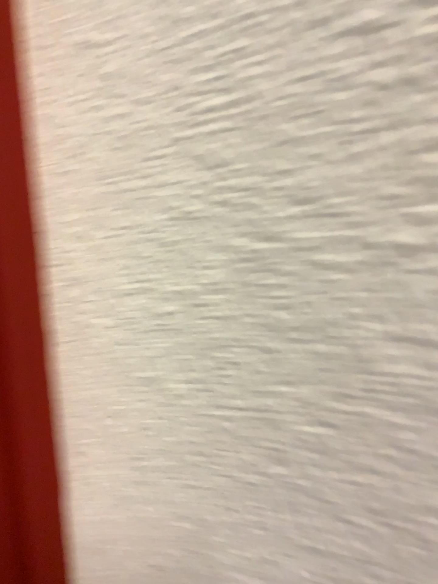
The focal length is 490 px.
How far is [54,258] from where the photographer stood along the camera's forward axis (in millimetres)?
307

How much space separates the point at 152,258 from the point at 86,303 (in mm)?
67

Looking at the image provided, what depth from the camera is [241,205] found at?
0.21 meters

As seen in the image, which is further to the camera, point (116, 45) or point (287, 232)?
point (116, 45)

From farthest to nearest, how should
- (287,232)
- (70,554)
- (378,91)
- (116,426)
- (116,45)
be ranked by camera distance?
(70,554)
(116,426)
(116,45)
(287,232)
(378,91)

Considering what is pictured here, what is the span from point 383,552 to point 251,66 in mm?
179

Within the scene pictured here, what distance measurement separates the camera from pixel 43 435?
35 centimetres

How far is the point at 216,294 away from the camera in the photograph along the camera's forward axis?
0.71 ft

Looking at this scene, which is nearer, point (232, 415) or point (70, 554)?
point (232, 415)

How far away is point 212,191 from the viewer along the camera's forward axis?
214mm

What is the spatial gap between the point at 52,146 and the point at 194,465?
20 cm

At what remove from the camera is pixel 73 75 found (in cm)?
26

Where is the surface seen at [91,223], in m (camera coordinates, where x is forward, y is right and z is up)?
(0.27, -0.07, 0.03)

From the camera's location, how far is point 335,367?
7.1 inches

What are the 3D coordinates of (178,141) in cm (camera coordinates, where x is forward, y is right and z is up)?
(21, -2, 6)

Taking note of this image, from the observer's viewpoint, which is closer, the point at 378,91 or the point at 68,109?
the point at 378,91

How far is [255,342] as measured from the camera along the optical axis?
0.67ft

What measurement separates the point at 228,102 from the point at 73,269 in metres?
0.14

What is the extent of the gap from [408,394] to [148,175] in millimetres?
145

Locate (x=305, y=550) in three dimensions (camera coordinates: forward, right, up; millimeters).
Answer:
(167, 30, -90)

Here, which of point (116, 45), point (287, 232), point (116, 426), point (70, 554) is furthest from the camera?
point (70, 554)

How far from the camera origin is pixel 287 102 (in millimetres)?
188

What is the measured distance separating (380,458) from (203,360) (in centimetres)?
9
